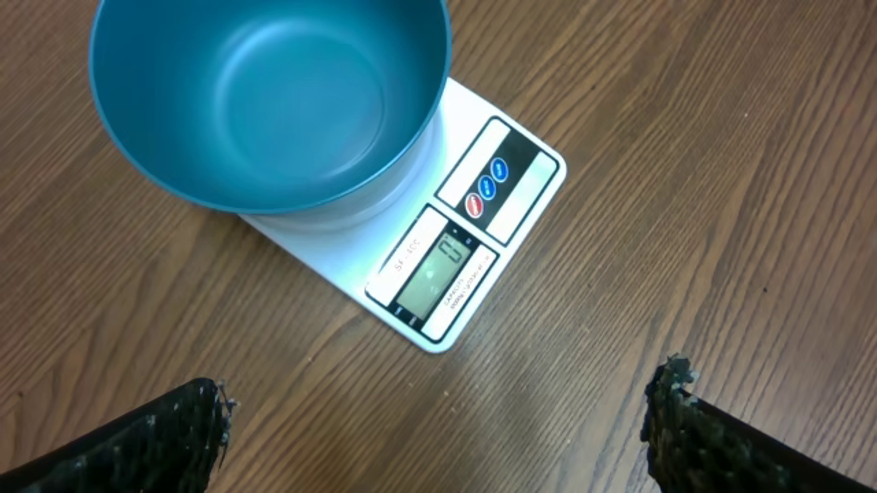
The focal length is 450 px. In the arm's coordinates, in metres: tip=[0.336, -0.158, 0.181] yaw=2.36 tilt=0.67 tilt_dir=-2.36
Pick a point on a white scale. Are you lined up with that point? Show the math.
White scale: at (413, 241)
Spot straight below the gripper: (436, 364)
Error right in the picture ≈ -0.015 m
Error up in the picture ≈ 0.074 m
Picture right, in the arm's axes = (cos(yaw), sin(yaw)) = (cos(2.36), sin(2.36)) = (-0.710, 0.704)
Picture up, in the arm's axes = (-sin(yaw), cos(yaw)) = (-0.704, -0.710)
Move = error right * picture right + error up * picture up = -0.015 * (-0.710, 0.704) + 0.074 * (-0.704, -0.710) = (-0.041, -0.063) m
Goal = tip + move = (0.336, -0.158) + (-0.041, -0.063) = (0.295, -0.221) m
Length of the move = sqrt((-0.041)^2 + (-0.063)^2) = 0.075 m
Lined up (within 0.02 m)? 0.075 >= 0.02, so no
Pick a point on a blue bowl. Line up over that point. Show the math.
Blue bowl: at (266, 96)
Spot straight below the gripper: (436, 364)
Error right in the picture ≈ -0.104 m
Error up in the picture ≈ 0.157 m
Picture right, in the arm's axes = (cos(yaw), sin(yaw)) = (cos(2.36), sin(2.36)) = (-0.710, 0.704)
Picture up, in the arm's axes = (-sin(yaw), cos(yaw)) = (-0.704, -0.710)
Move = error right * picture right + error up * picture up = -0.104 * (-0.710, 0.704) + 0.157 * (-0.704, -0.710) = (-0.037, -0.185) m
Goal = tip + move = (0.336, -0.158) + (-0.037, -0.185) = (0.299, -0.343) m
Length of the move = sqrt((-0.037)^2 + (-0.185)^2) = 0.189 m
Lined up already (within 0.02 m)? 0.189 >= 0.02, so no
